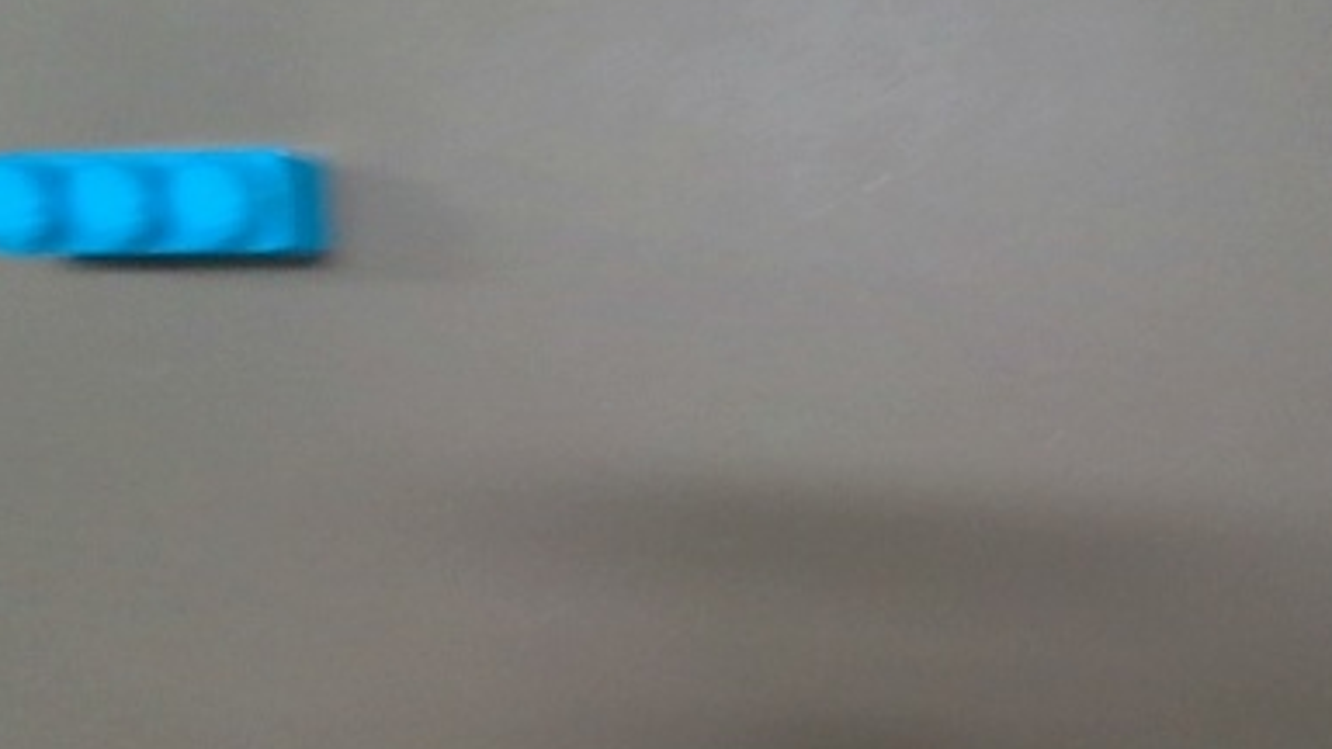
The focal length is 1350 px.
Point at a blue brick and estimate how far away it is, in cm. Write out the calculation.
Position in the image: (98, 202)
Edges: (142, 150), (142, 258)
Size in pixels = 258 - 150 = 108 px
Actual size ~ 3.3 cm
Distance = focal length * actual size / size in pixels = 1350 * 3.3 / 108 = 41.2 cm
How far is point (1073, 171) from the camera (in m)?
0.441
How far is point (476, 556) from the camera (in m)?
0.478
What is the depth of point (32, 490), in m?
0.481
